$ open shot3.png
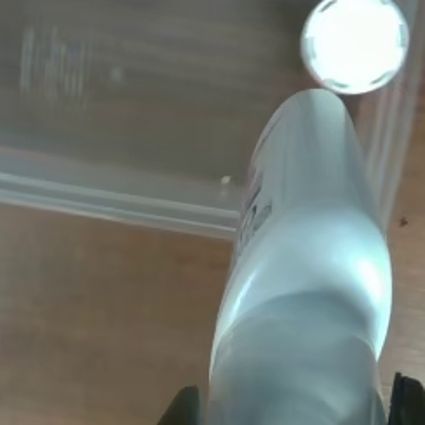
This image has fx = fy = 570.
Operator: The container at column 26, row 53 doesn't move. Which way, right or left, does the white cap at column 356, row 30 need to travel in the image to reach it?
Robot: Left
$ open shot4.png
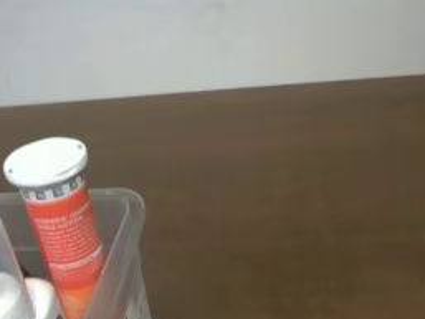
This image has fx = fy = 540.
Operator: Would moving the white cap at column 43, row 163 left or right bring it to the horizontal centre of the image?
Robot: Right
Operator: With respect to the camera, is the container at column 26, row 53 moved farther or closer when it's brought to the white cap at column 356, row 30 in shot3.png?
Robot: Closer
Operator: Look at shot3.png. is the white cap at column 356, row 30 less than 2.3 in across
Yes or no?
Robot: Yes
